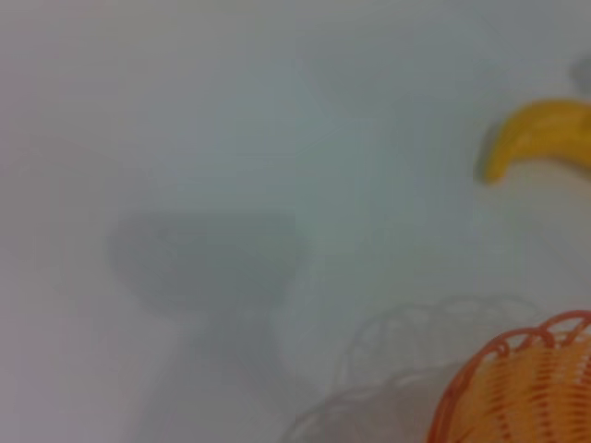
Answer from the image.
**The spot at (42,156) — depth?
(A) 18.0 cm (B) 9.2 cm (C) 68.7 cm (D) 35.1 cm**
(D) 35.1 cm

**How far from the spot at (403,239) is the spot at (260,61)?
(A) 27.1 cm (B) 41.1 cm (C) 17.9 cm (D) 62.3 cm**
(C) 17.9 cm

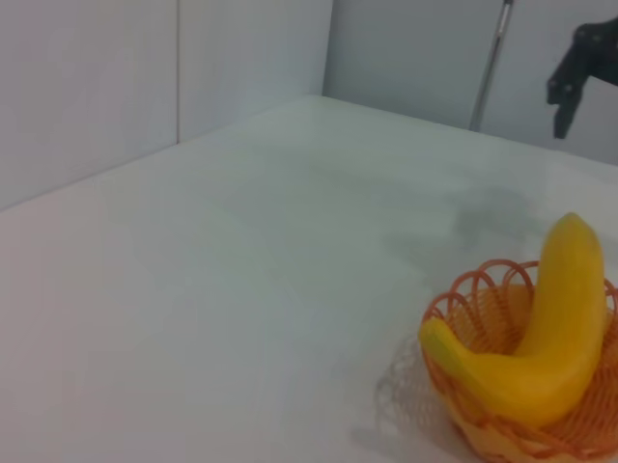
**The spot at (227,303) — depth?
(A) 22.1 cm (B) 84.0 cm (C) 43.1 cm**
(C) 43.1 cm

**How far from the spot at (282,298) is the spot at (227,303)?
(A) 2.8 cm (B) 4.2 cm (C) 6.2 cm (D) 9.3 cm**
(B) 4.2 cm

